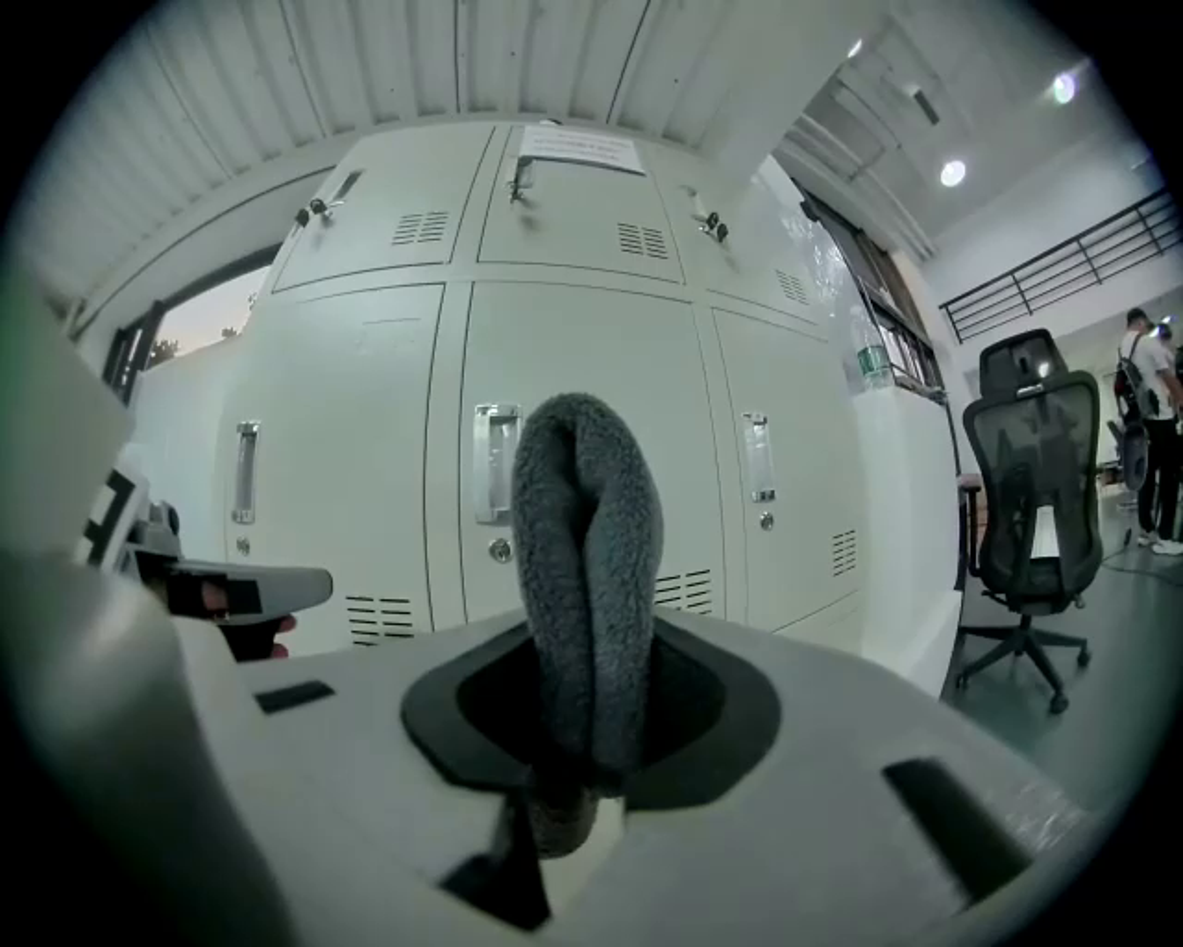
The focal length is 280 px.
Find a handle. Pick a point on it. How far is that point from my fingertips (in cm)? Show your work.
Where the fingertips would meet: pixel (575, 597), depth ≈ 10.7 cm
Handle: pixel (500, 422), depth ≈ 24.5 cm
Ahead = object depth − fingertip depth = 24.5 − 10.7 = 13.8 cm
Right of the fingertips ≈ -7.8 cm
Down from the fingertips ≈ -9.3 cm
Total distance = √(ahead² + right² + down²) = √(13.8² + (-7.8)² + (-9.3)²) = 18.4 cm
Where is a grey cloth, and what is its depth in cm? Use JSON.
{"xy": [585, 494], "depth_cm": 8.0}
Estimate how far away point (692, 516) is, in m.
0.274
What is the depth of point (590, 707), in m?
0.060
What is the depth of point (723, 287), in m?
0.336
